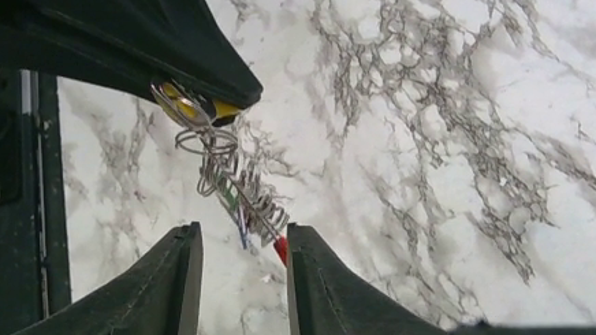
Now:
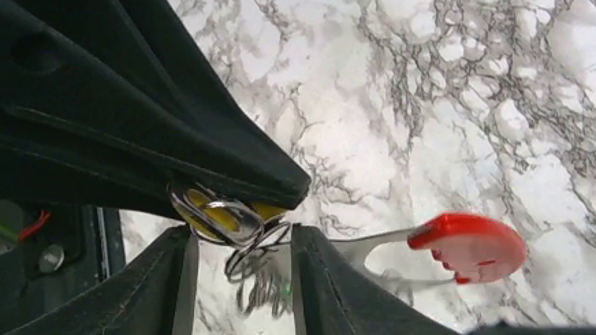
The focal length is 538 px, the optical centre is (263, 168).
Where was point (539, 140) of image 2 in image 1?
[453, 142]
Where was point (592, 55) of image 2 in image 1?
[504, 78]
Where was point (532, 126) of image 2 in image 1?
[449, 130]
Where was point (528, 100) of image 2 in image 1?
[449, 107]
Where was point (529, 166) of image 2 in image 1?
[443, 162]
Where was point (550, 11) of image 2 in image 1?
[475, 35]
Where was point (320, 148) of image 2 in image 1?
[265, 124]
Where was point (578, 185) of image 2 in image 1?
[480, 183]
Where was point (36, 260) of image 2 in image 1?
out of view
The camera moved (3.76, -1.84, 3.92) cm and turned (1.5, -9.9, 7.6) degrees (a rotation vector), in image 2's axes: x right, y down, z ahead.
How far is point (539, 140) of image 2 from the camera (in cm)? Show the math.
Same point in image 1: (453, 142)
Lens distortion: small
With the camera's turn undone = (453, 142) rotated by (-1.5, 9.9, -7.6) degrees = (560, 121)
Parallax in x = 560 - 539 = 21 px
Pixels from centre = 560 - 263 = 297 px
Depth = (focal length * move right - pixels from centre * move ahead) / parallax = (538 * 3.76 - 297 * 3.92) / 21 = (2022.88 - 1164.24) / 21 = 858.64 / 21 = 40.9 cm
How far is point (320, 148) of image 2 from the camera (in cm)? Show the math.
Same point in image 1: (265, 124)
Lens distortion: small
With the camera's turn undone = (265, 124) rotated by (-1.5, 9.9, -7.6) degrees = (354, 131)
Parallax in x = 354 - 320 = 34 px
Pixels from centre = 354 - 263 = 91 px
Depth = (focal length * move right - pixels from centre * move ahead) / parallax = (538 * 3.76 - 91 * 3.92) / 34 = (2022.88 - 356.72) / 34 = 1666.16 / 34 = 49.0 cm
